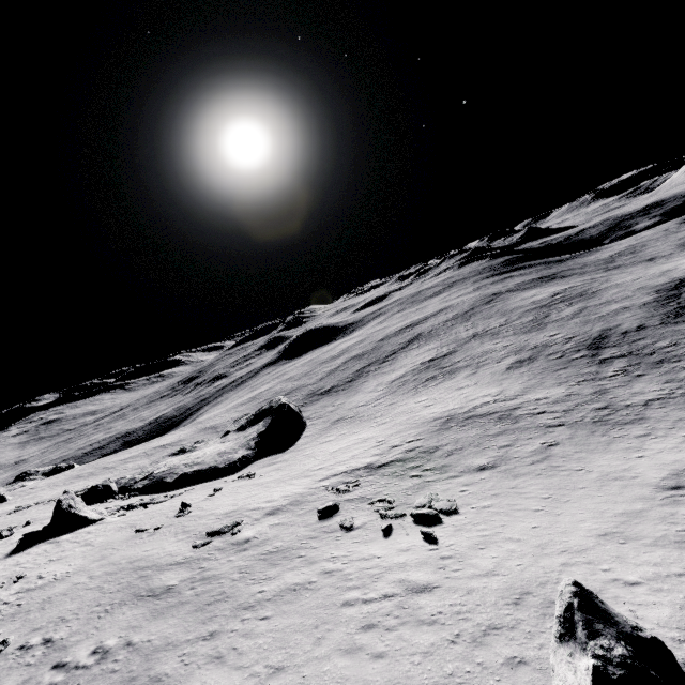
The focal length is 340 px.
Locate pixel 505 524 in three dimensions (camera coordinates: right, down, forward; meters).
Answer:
(6.63, 7.41, 13.91)

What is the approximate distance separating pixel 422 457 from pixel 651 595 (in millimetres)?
14871

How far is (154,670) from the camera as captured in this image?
34.3ft

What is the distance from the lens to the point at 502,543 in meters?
12.7

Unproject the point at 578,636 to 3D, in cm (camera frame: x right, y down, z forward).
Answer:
(417, 519, 605)

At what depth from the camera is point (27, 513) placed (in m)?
40.9

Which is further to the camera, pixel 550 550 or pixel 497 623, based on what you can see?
pixel 550 550

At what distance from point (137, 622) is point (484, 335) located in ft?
179

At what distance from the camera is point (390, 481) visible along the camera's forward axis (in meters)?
21.4

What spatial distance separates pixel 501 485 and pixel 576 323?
35.6m

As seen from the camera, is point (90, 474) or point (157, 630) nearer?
point (157, 630)

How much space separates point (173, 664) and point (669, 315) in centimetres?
4854

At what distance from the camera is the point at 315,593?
1215 centimetres

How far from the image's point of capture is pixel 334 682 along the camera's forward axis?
28.2 feet

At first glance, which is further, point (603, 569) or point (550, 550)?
point (550, 550)

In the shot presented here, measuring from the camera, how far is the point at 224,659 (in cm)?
1019

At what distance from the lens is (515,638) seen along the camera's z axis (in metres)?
8.62

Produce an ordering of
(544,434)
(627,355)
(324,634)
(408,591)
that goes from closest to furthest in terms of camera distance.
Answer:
1. (324,634)
2. (408,591)
3. (544,434)
4. (627,355)

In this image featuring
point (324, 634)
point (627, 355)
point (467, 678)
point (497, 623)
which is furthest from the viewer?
point (627, 355)

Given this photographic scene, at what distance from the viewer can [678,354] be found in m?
28.4

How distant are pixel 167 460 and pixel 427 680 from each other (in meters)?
52.5

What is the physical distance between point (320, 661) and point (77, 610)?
40.5 ft

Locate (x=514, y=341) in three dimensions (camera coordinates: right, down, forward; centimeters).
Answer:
(2360, -7, 4706)
